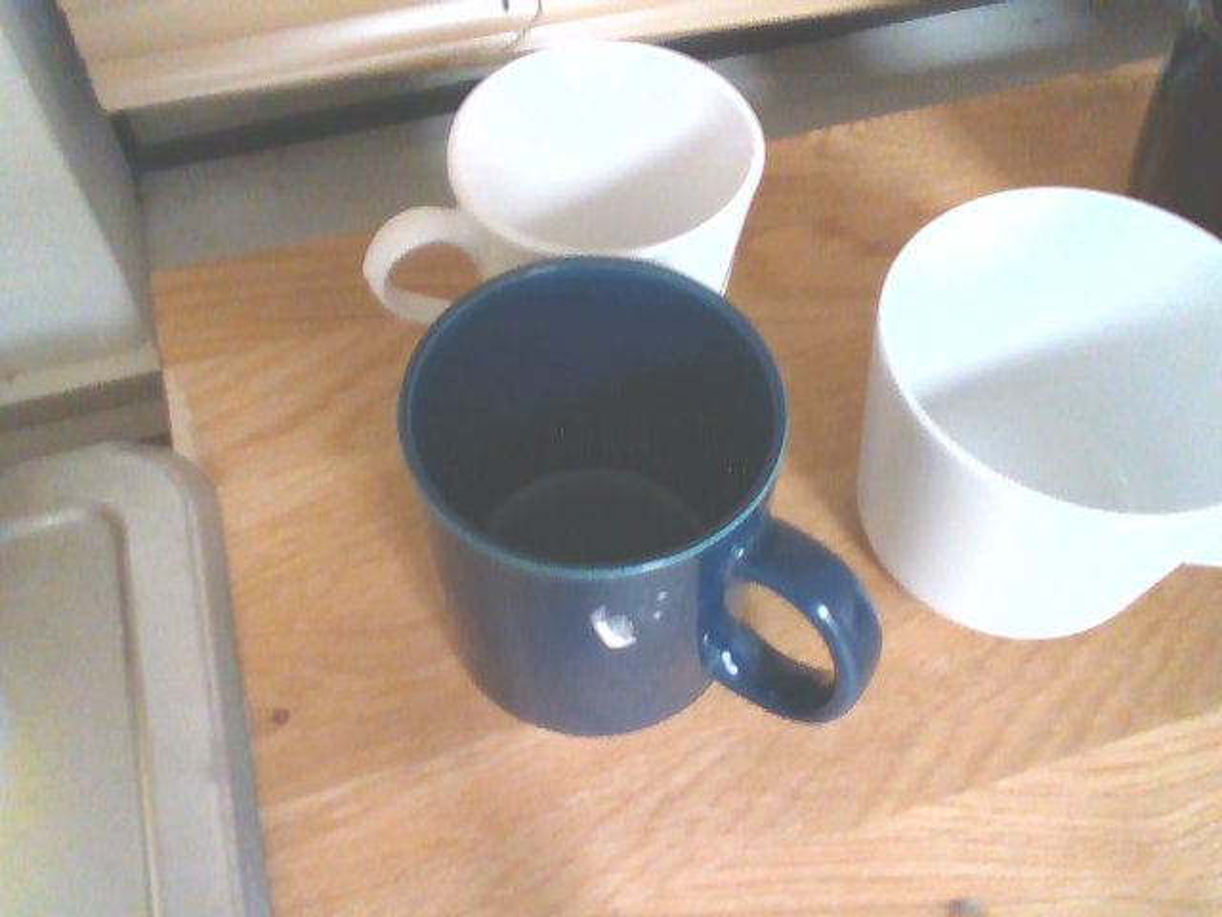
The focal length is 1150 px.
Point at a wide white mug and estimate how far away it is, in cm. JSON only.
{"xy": [1041, 469], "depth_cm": 33.4}
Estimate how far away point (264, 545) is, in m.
0.324
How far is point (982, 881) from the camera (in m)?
0.280
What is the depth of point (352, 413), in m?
0.348
